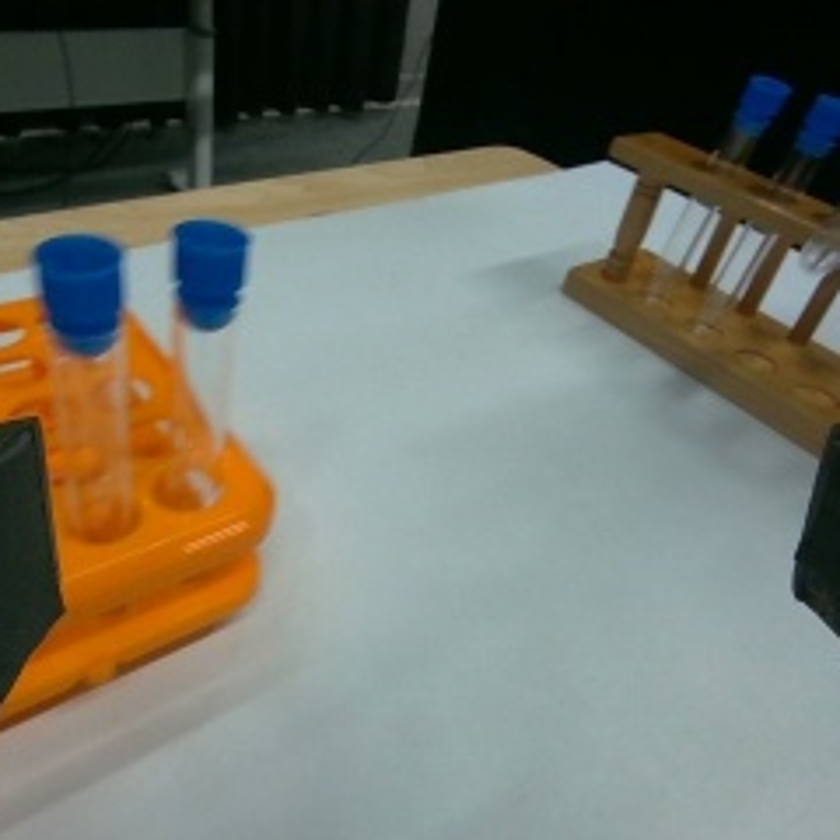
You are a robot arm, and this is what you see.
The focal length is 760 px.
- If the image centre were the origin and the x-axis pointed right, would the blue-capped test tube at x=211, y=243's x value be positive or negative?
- negative
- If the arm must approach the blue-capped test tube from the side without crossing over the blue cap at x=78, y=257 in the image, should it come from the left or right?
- right
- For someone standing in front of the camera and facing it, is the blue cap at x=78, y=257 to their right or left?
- right
